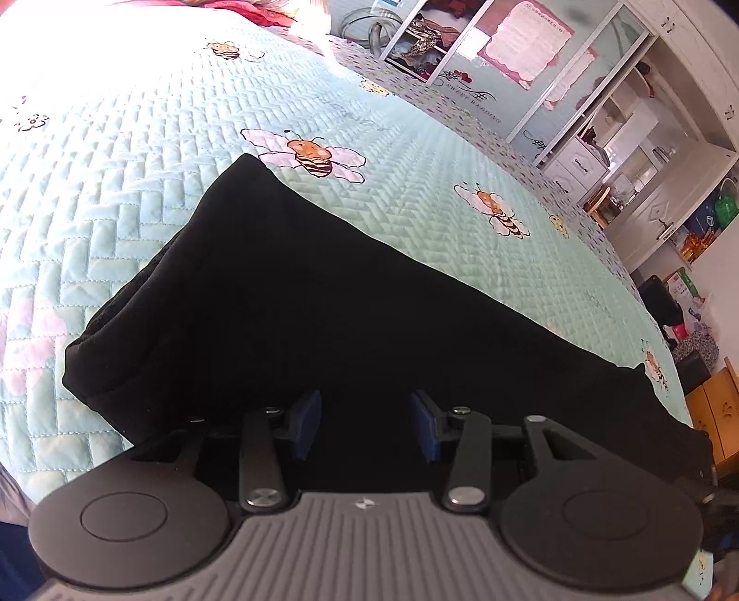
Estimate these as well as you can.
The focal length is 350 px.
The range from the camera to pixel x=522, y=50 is 160 cm.
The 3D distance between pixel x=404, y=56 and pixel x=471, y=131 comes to 154 cm.
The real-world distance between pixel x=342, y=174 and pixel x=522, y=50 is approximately 234 cm.
